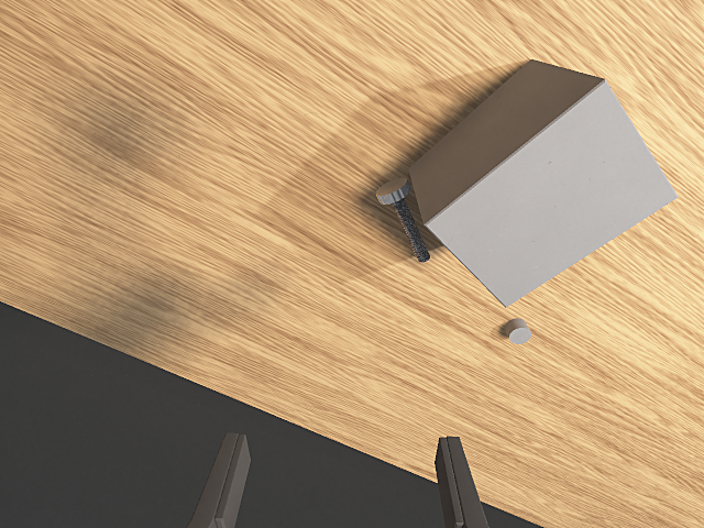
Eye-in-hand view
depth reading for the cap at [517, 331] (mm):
348
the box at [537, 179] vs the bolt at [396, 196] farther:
bolt
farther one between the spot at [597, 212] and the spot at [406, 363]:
spot at [406, 363]
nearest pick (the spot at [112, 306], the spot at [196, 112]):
spot at [196, 112]
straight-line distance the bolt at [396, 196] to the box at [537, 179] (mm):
99
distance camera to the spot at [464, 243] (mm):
216
